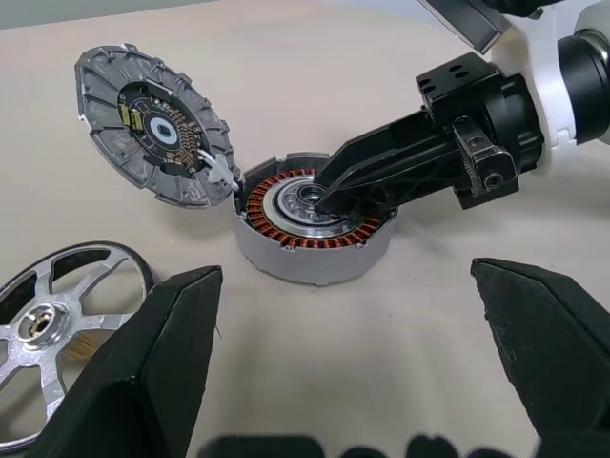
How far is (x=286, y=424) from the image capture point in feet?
0.428

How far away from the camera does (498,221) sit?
8.91 inches

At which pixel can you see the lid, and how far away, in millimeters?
[157,123], 166 millimeters

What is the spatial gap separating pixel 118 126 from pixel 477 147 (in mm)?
140

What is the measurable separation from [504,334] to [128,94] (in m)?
0.163

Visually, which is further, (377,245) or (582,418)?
(377,245)

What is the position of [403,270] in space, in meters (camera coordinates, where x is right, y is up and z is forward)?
(0.050, -0.020, 0.193)

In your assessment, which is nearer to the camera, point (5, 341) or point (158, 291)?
point (158, 291)

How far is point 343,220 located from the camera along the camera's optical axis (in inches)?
7.06

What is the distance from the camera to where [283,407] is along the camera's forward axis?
0.442 ft

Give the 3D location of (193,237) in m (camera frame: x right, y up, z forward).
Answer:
(-0.058, -0.003, 0.195)

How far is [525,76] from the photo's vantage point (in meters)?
0.148

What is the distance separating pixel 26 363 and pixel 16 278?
0.042m

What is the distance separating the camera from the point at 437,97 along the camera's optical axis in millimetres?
152

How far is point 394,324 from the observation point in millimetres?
168

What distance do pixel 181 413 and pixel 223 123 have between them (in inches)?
5.96

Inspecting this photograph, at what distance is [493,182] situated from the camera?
0.447ft
